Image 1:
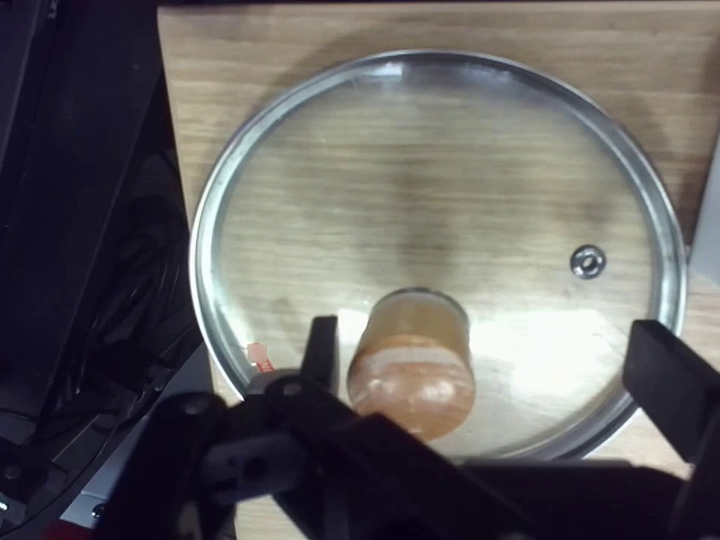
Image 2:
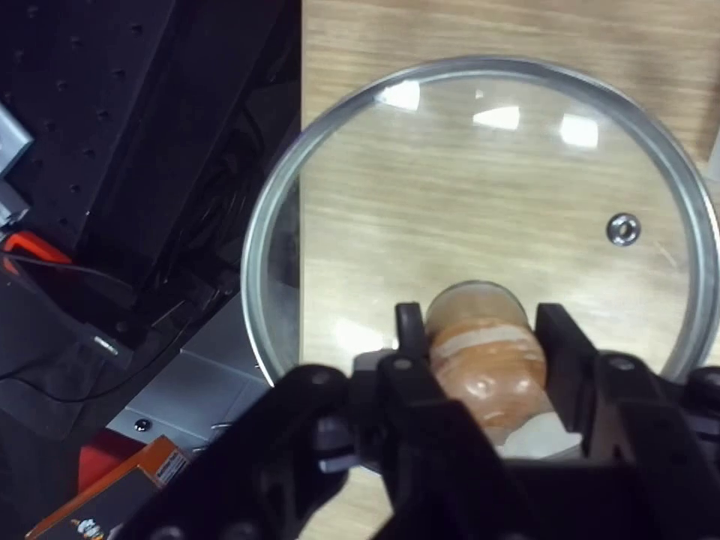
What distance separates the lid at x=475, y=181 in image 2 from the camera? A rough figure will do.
Approx. 259 millimetres
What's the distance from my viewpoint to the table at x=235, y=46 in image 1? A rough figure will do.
Approx. 188 millimetres
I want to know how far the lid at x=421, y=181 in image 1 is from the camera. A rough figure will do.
Approx. 196 millimetres
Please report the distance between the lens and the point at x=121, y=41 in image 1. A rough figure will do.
Approx. 211 millimetres
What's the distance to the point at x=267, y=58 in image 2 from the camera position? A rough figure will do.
Approx. 278 millimetres
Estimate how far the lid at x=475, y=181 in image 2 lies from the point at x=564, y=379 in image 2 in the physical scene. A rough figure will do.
Approx. 135 millimetres
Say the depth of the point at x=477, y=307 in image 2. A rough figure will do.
Approx. 158 millimetres
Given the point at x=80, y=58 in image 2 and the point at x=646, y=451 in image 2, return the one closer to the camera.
The point at x=646, y=451 in image 2
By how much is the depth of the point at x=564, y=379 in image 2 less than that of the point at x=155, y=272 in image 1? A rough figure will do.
286 millimetres
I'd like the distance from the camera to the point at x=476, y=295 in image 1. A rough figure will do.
Approx. 210 millimetres
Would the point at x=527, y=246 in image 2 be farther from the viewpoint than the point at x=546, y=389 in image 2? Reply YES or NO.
YES
